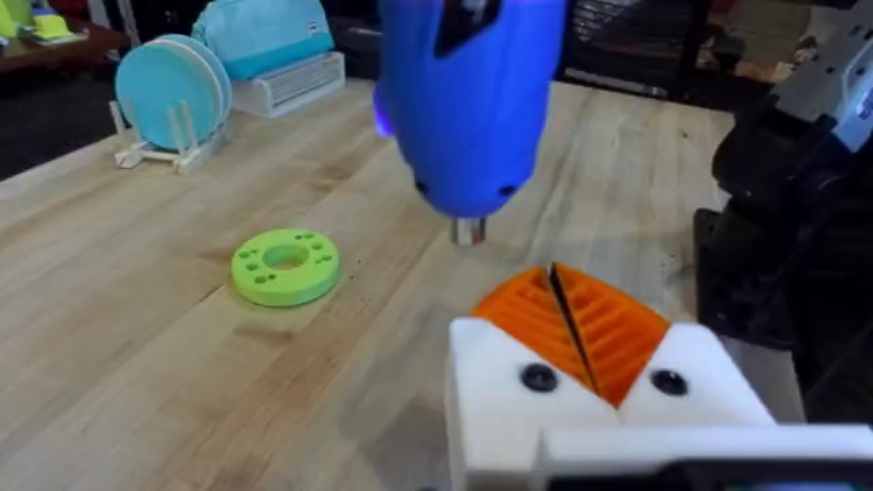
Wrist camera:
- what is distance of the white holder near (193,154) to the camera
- About 57.4 centimeters
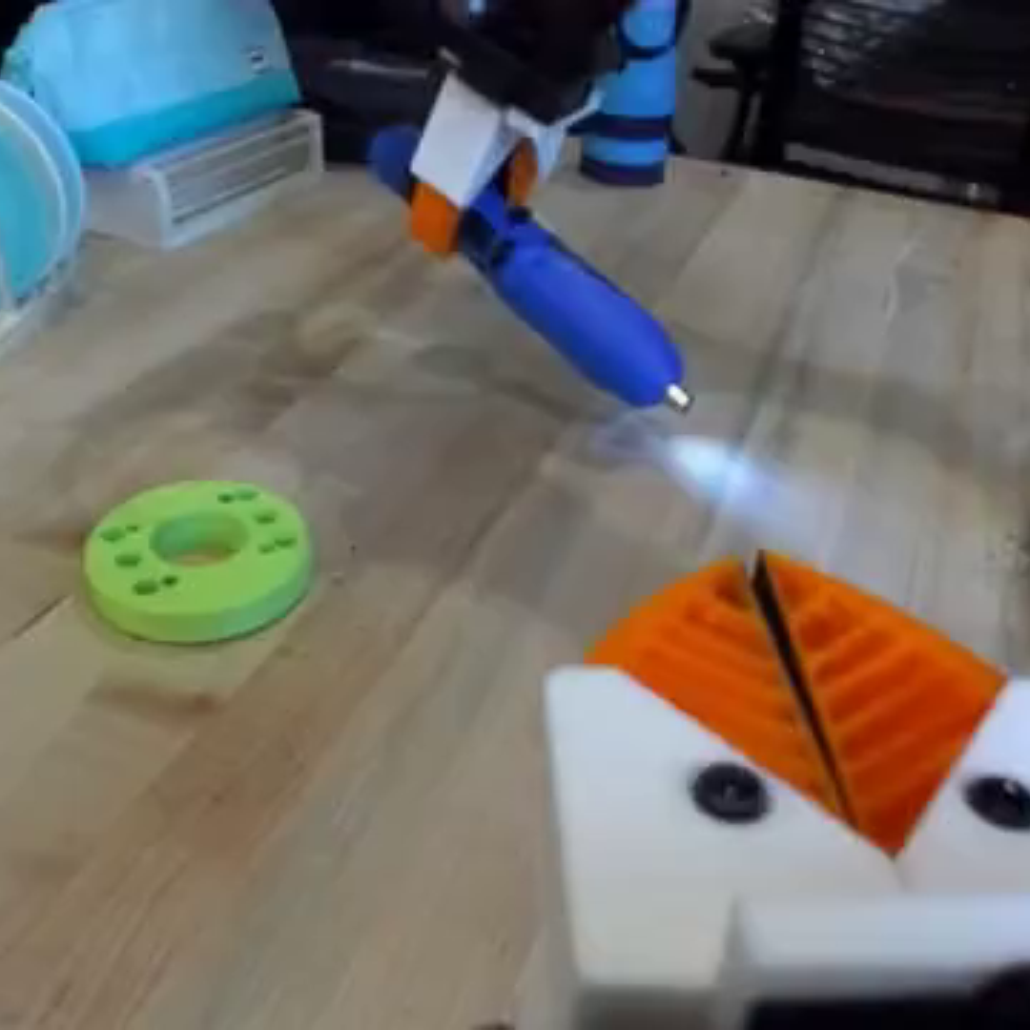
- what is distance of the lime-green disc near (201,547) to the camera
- About 44.3 centimeters
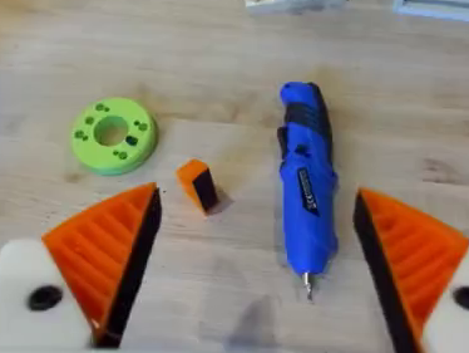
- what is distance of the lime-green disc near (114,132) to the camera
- About 50.8 centimeters
